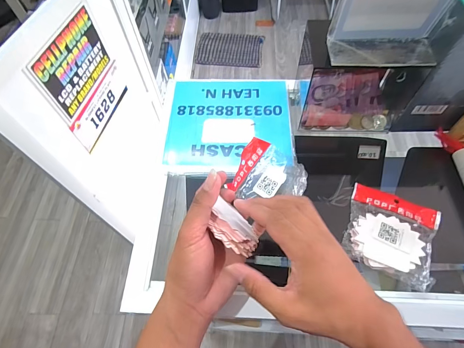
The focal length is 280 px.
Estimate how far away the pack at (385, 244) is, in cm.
38.0
